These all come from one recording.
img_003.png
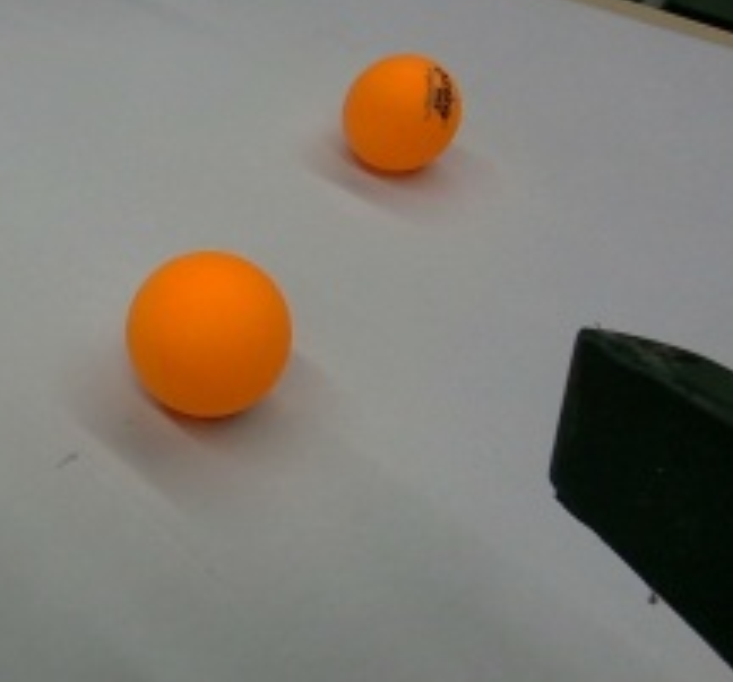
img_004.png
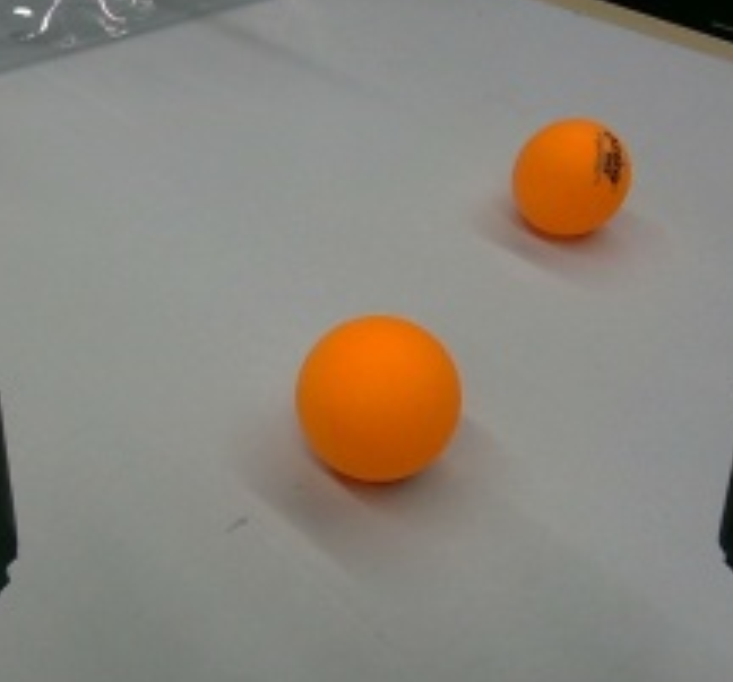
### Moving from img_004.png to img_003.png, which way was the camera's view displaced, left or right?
right

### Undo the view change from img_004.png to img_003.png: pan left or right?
left

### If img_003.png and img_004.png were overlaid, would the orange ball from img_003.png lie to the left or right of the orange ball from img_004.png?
left

